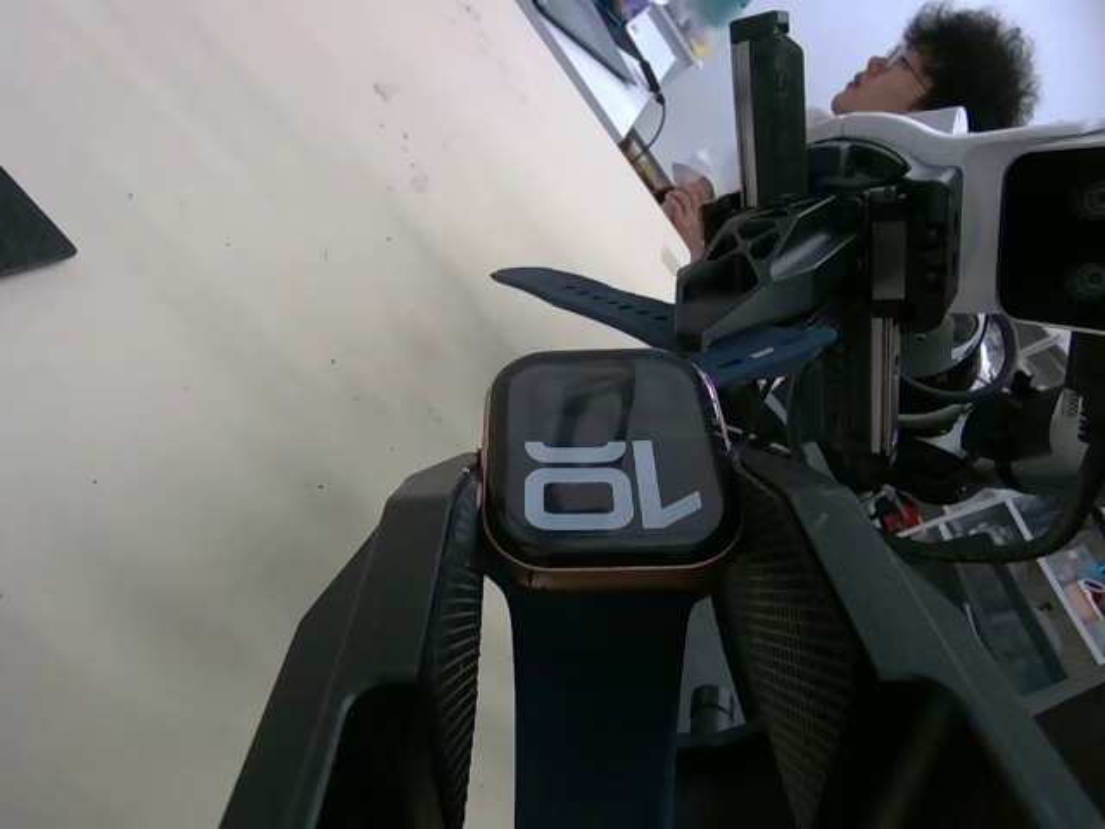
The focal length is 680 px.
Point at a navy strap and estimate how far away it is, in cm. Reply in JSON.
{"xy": [596, 657], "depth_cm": 9.1}
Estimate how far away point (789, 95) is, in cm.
17.1
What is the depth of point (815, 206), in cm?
15.1
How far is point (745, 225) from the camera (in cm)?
14.6
